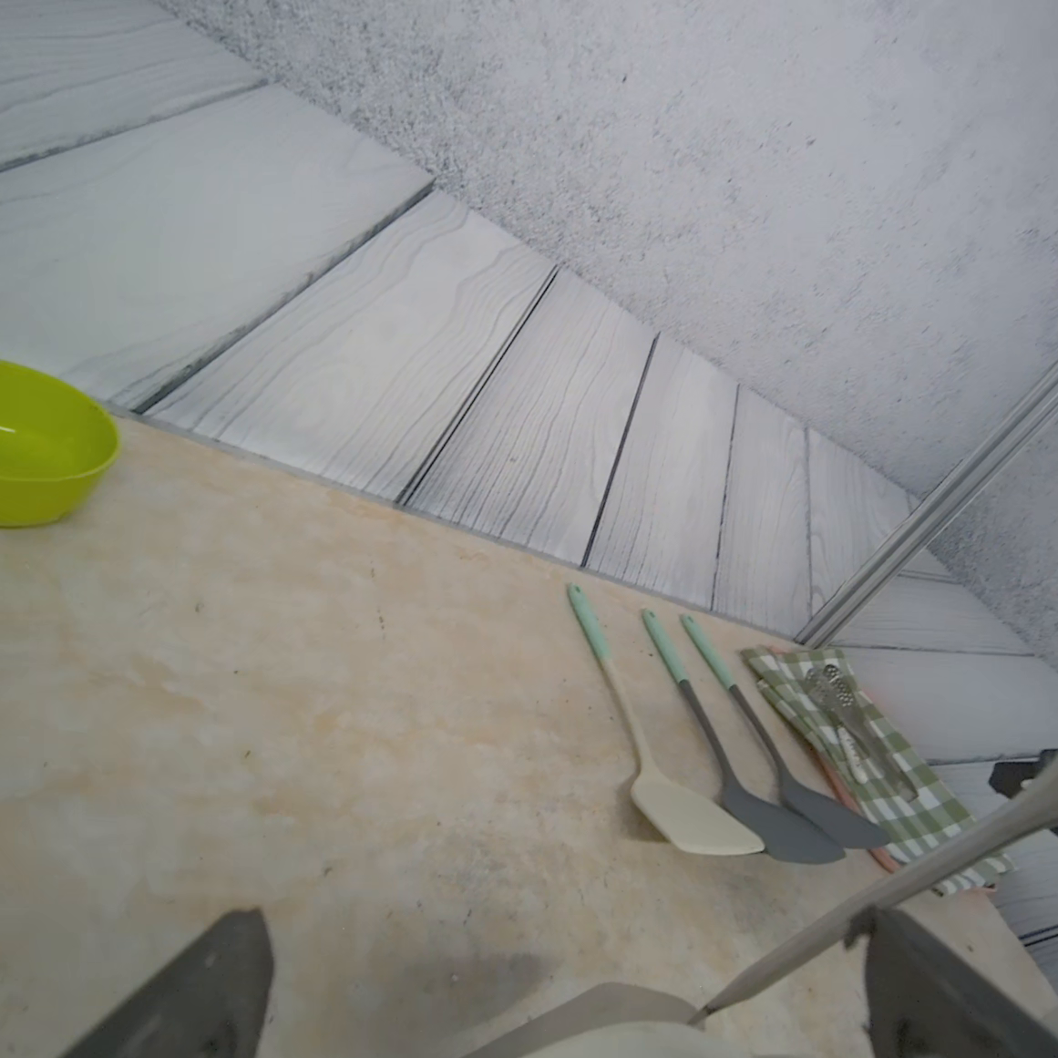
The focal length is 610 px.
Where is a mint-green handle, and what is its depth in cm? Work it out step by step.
Pixel: (710, 654)
Opposite edges: (683, 614), (731, 687)
Span in pixels = √((731 - 683)² + (687 - 614)²) = 87 px
Actual span ≈ 9.8 cm
Distance = focal length × actual span / span in pixels = 610 × 9.8 / 87 = 68.7 cm
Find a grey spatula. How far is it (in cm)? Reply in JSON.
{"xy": [844, 826], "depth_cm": 55.7}
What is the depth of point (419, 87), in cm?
44.0
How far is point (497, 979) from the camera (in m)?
0.32
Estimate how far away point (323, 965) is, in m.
0.28
